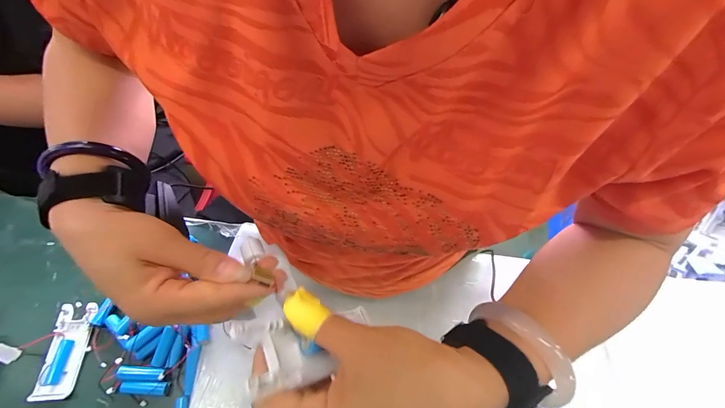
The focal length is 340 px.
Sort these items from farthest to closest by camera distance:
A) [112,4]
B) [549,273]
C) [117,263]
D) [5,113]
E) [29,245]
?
1. [5,113]
2. [29,245]
3. [549,273]
4. [117,263]
5. [112,4]

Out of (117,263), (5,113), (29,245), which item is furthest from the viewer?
(5,113)

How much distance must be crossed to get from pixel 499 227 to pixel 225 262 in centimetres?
18.2

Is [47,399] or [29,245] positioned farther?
[29,245]

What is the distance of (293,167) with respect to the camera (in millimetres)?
216

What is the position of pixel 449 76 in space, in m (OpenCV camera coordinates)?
(0.040, -0.060, 0.156)

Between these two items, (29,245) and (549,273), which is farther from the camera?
(29,245)

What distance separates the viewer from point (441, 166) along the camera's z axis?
0.197 m

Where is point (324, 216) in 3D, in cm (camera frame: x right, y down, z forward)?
(-2.7, 0.9, 23.5)

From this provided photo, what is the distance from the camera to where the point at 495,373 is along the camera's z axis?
18.7cm

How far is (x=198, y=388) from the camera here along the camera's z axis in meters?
0.375

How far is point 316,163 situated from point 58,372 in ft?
1.400

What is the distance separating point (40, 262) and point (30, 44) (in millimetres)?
421

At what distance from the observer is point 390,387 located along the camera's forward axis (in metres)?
0.187

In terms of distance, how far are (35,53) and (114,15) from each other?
630 millimetres

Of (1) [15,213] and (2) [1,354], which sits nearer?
(2) [1,354]

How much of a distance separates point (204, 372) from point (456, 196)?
0.359 m

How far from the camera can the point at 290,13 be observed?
0.155 metres

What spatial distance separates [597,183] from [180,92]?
0.240 metres

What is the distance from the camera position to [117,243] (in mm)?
222

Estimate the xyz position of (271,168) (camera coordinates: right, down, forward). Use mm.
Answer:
(-60, -23, 221)

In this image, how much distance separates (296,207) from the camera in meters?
0.231

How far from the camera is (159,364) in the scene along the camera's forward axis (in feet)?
1.290
